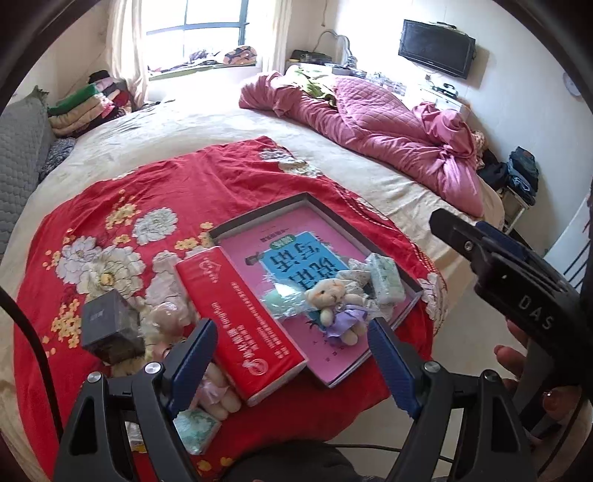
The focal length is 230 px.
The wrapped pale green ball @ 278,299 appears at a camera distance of 11in.
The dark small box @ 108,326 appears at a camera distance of 8in.
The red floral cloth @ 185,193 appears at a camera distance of 19in.
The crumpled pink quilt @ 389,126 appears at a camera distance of 28in.
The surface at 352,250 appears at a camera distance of 16in.
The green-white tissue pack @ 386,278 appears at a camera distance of 12in.
